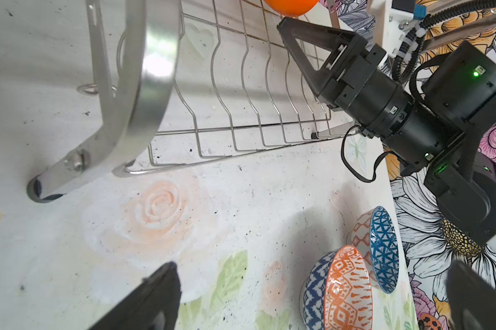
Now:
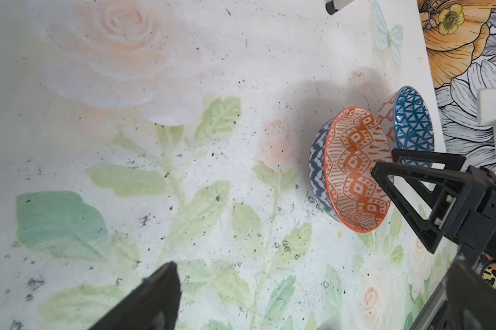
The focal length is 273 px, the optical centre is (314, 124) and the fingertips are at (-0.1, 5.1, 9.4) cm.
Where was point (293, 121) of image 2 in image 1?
[287, 258]
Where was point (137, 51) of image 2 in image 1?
[168, 233]
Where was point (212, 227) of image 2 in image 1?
out of view
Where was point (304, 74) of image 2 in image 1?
[296, 207]
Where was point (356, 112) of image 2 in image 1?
[337, 238]
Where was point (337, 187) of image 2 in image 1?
[325, 317]
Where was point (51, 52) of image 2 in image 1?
[99, 259]
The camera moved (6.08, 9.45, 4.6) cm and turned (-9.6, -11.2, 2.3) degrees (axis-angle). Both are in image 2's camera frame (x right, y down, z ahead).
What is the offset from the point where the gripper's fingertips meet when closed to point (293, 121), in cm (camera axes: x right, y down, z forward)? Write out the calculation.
Match in image 1: (287, 258)
Lens distortion: small, but non-square pixels can throw off triangulation
Estimated depth ≈ 29.3 cm
Right of the camera = (x − centre x) × depth / focal length = (293 − 314) × 29.3 / 273 = -2.3 cm
Down from the camera = (y − centre y) × depth / focal length = (121 − 124) × 29.3 / 273 = -0.3 cm
From the fingertips = (right, down, depth) − fingertips = (-2.3, -0.3, 29.3) − (-0.1, 5.1, 9.4) = (-2.2, -5.4, 19.9) cm
Between the fingers? no
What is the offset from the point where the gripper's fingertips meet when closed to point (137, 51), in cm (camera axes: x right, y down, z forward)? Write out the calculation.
Match in image 1: (168, 233)
Lens distortion: small, but non-square pixels can throw off triangulation
Estimated depth ≈ 19.7 cm
Right of the camera ≈ -12.8 cm
Down from the camera ≈ -4.9 cm
From the fingertips = (right, down, depth) − fingertips = (-12.8, -4.9, 19.7) − (-0.1, 5.1, 9.4) = (-12.7, -10.0, 10.3) cm
Between the fingers? no
